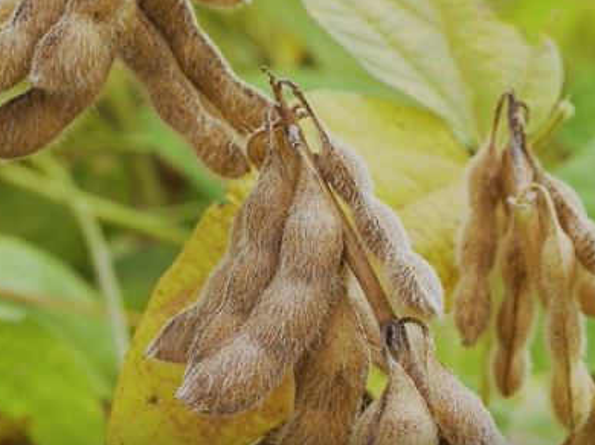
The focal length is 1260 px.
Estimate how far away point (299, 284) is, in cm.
19.4
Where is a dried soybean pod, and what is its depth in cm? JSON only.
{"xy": [307, 435], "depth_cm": 20.0}
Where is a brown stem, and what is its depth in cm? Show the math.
Pixel: (347, 227)
Edge pixels: (264, 69), (389, 322)
Size in pixels = sqrt((389 - 264)^2 + (322 - 69)^2) = 282 px
Real size: about 4.5 cm
Depth = focal length * real size / size in pixels = 1260 * 4.5 / 282 = 20.1 cm
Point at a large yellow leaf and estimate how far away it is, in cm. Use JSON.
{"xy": [153, 384], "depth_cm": 22.6}
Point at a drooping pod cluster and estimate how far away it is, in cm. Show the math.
Pixel: (536, 267)
Edge pixels: (502, 99), (578, 425)
Size in pixels = sqrt((578 - 502)^2 + (425 - 99)^2) = 335 px
Real size: about 6.0 cm
Depth = focal length * real size / size in pixels = 1260 * 6.0 / 335 = 22.6 cm
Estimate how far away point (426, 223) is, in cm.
24.6
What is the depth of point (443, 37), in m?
0.260
